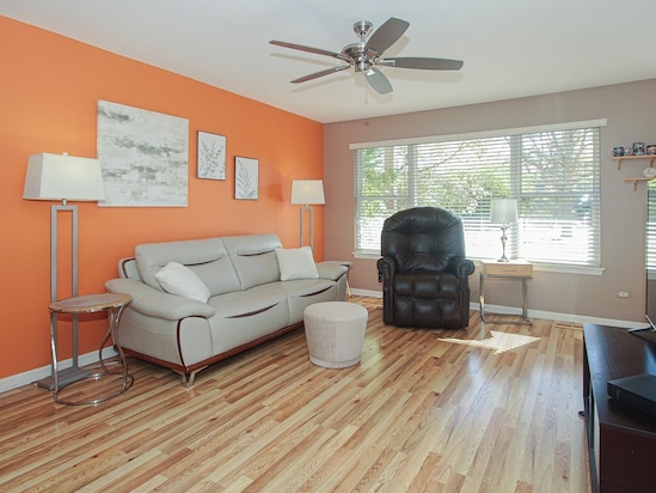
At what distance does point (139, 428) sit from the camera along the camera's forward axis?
235 cm

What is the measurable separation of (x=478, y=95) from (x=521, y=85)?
477 millimetres

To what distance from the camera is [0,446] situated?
2.16m

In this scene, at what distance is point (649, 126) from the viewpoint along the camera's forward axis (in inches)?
162

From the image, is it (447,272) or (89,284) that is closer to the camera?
(89,284)

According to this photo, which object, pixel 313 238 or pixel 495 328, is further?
pixel 313 238

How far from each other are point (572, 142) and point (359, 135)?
2695 mm

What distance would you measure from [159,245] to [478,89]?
3.61 meters

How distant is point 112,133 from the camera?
3.38 meters

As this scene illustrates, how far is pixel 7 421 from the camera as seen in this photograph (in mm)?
2421

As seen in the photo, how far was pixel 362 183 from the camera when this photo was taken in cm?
597

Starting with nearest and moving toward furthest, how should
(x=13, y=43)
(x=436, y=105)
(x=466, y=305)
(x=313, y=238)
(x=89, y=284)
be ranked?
1. (x=13, y=43)
2. (x=89, y=284)
3. (x=466, y=305)
4. (x=436, y=105)
5. (x=313, y=238)

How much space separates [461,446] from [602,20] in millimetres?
2973

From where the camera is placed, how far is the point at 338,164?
6.13m

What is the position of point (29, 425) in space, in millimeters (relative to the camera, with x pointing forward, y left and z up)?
(2379, 1737, -1038)

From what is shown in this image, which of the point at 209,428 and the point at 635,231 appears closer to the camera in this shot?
the point at 209,428

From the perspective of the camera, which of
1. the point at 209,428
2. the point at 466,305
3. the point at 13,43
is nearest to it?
the point at 209,428

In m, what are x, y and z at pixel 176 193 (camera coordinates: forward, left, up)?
(3.94, 1.47, 0.52)

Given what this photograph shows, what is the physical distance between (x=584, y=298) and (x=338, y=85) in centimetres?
355

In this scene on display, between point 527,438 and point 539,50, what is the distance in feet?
9.70

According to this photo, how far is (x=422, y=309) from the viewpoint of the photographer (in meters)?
4.21

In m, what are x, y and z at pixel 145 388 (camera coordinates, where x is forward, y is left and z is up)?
(2.88, 1.29, -1.00)

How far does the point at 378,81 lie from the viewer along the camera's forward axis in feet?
9.25
